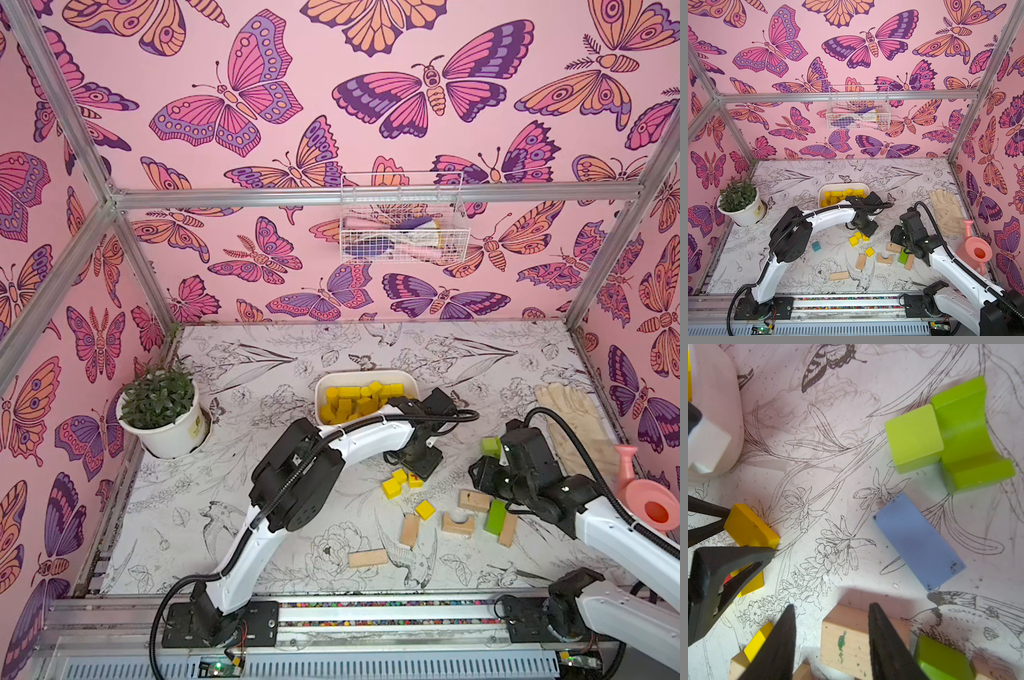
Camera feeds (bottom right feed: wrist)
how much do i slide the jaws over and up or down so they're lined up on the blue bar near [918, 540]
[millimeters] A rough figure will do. right: 59 millimeters, then up: 10 millimeters
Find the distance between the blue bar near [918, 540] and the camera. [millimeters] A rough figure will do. around 131 millimeters
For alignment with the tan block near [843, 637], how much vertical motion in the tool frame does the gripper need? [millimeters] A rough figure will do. down: 48 millimeters
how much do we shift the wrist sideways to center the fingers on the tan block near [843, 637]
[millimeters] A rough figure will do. right: 8 millimeters
